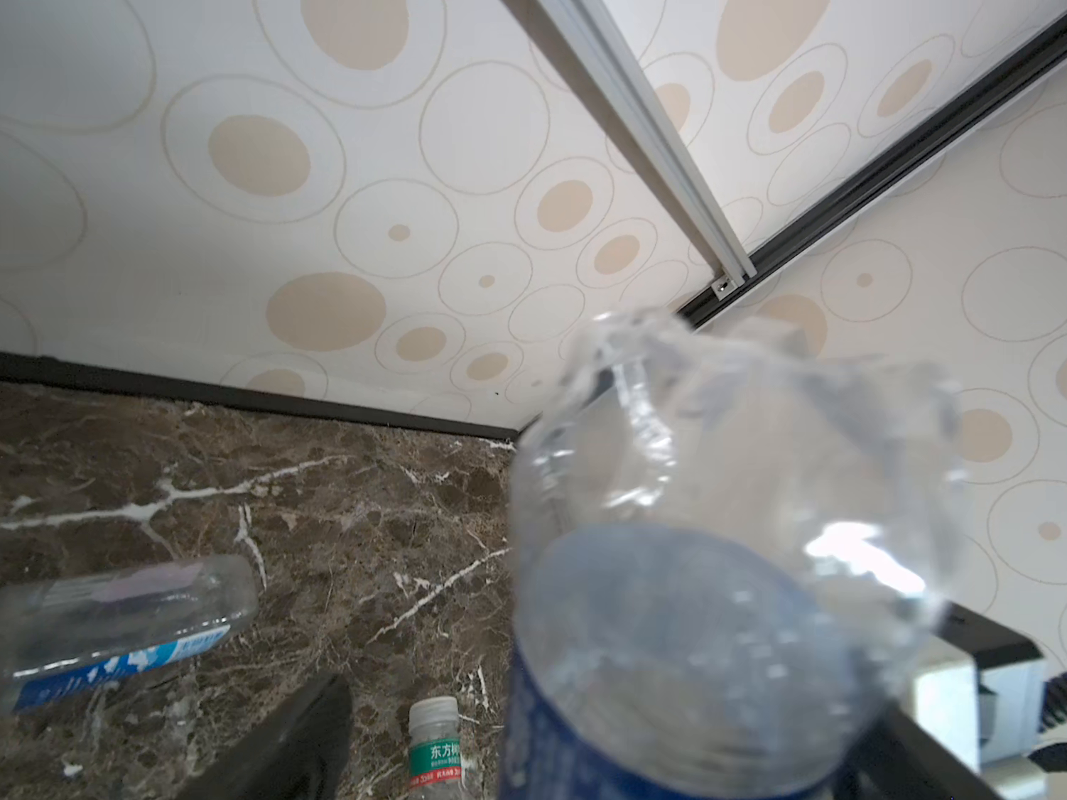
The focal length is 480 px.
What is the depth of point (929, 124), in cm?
57.9
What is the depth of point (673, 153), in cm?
42.0
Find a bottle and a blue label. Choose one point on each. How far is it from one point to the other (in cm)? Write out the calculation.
Bottle: at (55, 637), depth ≈ 24.8 cm
Blue label: at (50, 688), depth ≈ 24.5 cm
Gap in the image plane ≈ 2.3 cm
Depth gap = 24.8 - 24.5 = 0.3 cm
Total distance = √(gap in the image plane² + depth gap²) = √(2.3² + 0.3²) = 2.3 cm
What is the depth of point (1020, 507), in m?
0.529
